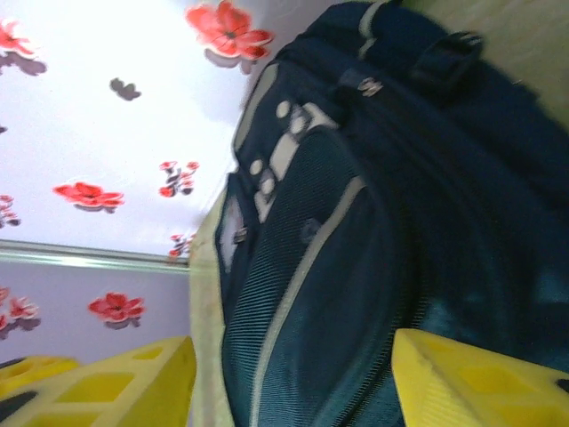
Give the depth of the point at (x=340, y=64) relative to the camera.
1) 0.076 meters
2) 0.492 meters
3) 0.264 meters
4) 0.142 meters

3

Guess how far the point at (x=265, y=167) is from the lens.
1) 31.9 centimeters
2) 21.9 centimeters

1

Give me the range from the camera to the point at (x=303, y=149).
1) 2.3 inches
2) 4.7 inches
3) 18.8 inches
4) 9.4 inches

4

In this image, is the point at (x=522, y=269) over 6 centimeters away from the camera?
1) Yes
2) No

1

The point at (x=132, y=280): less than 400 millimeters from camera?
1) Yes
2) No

2

